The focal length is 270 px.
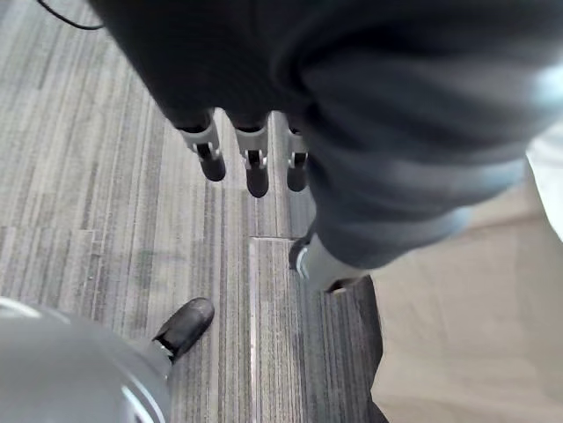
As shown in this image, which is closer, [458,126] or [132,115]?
[458,126]

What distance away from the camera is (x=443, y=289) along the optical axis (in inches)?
12.68

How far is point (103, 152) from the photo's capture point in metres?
0.576

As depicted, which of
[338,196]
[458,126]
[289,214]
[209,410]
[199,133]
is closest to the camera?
[458,126]

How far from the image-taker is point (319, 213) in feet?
0.244

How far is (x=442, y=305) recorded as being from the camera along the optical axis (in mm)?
324

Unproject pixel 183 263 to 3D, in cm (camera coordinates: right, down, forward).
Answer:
(-22.0, 9.1, 55.4)

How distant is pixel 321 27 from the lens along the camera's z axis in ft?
0.135

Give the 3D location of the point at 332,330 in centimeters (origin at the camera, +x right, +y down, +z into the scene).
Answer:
(9.7, 25.0, 60.0)

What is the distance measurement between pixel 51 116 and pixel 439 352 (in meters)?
0.829

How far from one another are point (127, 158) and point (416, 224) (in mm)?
667

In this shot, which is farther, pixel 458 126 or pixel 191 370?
pixel 191 370

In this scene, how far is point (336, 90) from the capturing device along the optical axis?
47 mm

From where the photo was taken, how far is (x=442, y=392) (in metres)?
0.317

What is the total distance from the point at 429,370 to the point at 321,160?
38.0cm

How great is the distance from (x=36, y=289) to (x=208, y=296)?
0.963 ft

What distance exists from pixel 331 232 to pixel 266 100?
38 millimetres

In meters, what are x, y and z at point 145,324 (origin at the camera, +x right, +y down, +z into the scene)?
(-0.270, 0.197, 0.502)

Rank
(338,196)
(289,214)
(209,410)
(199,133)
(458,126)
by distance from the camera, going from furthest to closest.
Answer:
1. (289,214)
2. (209,410)
3. (199,133)
4. (338,196)
5. (458,126)

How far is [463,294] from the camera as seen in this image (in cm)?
29.8

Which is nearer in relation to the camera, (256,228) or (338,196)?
(338,196)

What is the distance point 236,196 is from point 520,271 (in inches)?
20.72

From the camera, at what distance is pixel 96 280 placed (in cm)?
50.0
